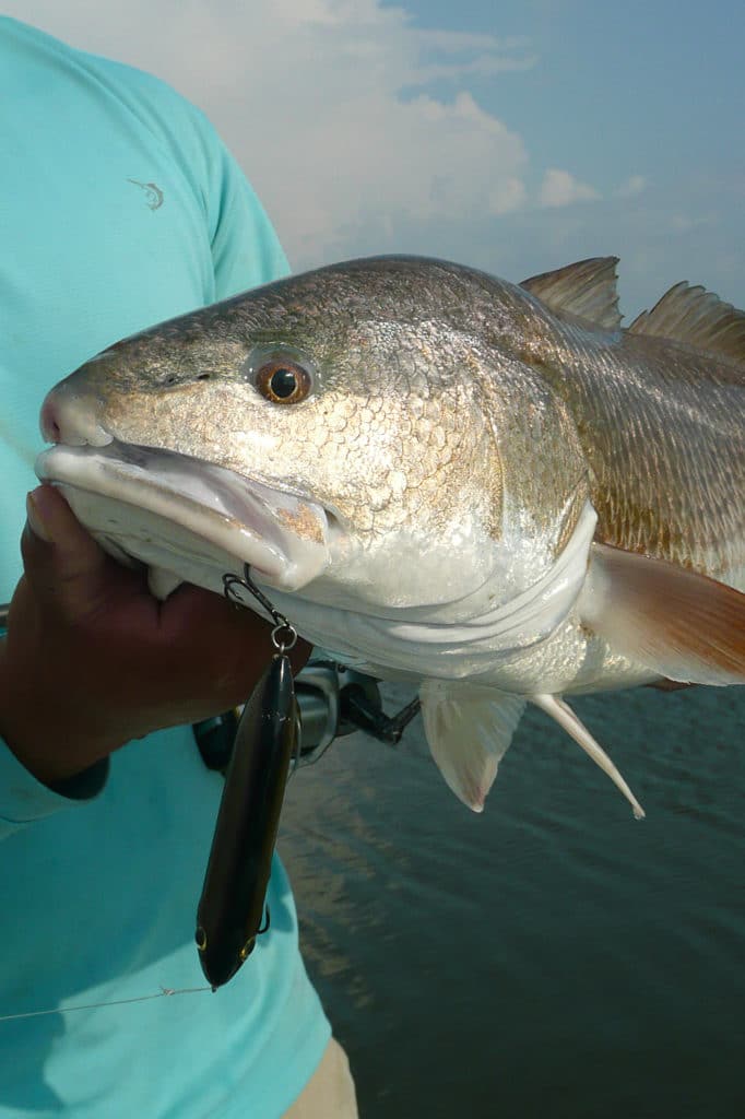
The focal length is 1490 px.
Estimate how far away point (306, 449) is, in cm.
49.0
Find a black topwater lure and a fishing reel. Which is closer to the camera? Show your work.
Black topwater lure: at (249, 808), depth ≈ 45.6 cm
Fishing reel: at (319, 715), depth ≈ 68.1 cm
Compare the depths: 45.6 < 68.1
Answer: black topwater lure
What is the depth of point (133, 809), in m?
0.586
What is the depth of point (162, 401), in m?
0.472
